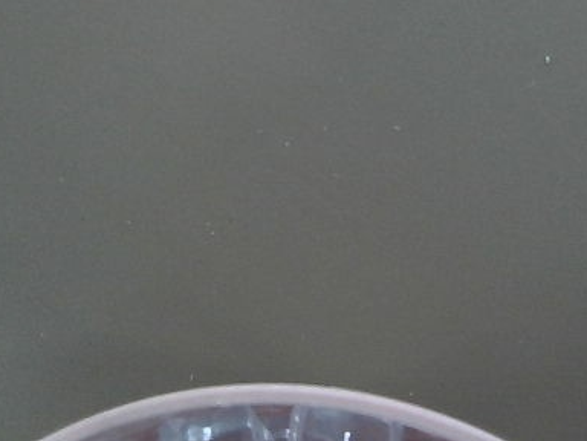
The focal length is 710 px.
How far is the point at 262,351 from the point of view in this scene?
23.3cm

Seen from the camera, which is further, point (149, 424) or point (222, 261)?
point (222, 261)

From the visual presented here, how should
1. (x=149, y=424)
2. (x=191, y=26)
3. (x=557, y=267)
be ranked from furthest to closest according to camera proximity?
(x=191, y=26) > (x=557, y=267) > (x=149, y=424)

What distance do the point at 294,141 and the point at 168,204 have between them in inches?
1.86

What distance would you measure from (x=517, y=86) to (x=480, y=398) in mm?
99

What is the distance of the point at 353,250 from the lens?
0.230m

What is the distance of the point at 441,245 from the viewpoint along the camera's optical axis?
227mm

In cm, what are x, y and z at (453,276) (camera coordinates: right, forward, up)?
(5.1, 22.6, -1.8)

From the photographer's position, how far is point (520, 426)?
0.724 ft

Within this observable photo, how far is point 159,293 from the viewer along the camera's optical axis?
0.239 m

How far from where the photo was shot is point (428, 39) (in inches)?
9.05

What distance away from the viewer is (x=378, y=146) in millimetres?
231

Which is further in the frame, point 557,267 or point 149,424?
point 557,267

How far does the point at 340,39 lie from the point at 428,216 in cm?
6.6

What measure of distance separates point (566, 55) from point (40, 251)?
186 millimetres

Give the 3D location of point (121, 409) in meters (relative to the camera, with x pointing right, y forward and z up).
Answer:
(-0.037, 0.155, -0.040)

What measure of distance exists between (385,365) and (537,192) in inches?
2.85

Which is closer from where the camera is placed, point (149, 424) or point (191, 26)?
point (149, 424)

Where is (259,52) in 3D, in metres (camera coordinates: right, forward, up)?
(-0.012, 0.238, 0.057)

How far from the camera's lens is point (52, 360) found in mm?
243

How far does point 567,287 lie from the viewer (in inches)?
8.68

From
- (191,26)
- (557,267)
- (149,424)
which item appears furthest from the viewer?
(191,26)

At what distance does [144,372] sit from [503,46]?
6.24 inches
